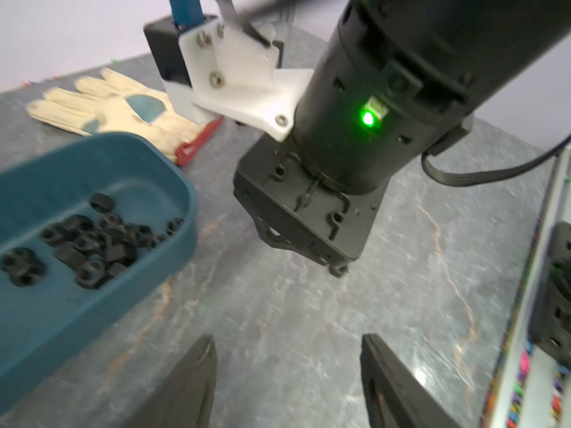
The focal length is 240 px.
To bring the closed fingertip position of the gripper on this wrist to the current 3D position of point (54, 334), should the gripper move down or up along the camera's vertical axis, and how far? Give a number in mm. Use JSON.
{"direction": "down", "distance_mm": 22}

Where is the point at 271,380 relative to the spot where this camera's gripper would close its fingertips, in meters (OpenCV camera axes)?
(-0.012, 0.083, 0.109)

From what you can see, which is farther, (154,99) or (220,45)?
(154,99)

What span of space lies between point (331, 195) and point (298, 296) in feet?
0.543

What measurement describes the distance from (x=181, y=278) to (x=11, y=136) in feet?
1.052

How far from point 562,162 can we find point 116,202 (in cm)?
70.2

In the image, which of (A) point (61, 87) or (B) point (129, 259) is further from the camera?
(A) point (61, 87)

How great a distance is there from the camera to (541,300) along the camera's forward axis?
266mm

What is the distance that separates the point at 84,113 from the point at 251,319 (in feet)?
1.192

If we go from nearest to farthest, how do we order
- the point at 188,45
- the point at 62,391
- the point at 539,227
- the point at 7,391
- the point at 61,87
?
the point at 188,45
the point at 7,391
the point at 62,391
the point at 539,227
the point at 61,87

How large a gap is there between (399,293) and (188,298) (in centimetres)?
21.8

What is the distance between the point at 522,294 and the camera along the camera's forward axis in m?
0.275

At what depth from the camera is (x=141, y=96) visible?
1.248 ft

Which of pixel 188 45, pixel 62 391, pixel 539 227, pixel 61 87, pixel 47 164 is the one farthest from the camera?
pixel 61 87

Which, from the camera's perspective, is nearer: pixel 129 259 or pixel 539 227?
pixel 129 259

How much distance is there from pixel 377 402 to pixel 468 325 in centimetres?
23.1

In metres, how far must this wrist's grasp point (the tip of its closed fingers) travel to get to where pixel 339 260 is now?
0.039

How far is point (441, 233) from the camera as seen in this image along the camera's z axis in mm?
310

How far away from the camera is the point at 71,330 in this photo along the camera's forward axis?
6.49 inches

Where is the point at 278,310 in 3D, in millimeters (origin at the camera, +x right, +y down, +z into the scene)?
(-7, 88, 237)

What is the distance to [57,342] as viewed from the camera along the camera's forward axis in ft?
0.532

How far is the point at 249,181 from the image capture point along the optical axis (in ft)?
0.323

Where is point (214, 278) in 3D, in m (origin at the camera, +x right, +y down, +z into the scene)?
(-0.073, 0.062, 0.248)

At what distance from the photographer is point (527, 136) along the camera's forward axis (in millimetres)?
447

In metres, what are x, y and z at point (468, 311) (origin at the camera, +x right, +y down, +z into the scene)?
(0.195, 0.097, 0.257)

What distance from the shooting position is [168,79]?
12.6 cm

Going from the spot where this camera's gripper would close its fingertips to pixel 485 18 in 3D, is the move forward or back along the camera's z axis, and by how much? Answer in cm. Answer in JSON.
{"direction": "back", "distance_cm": 4.8}
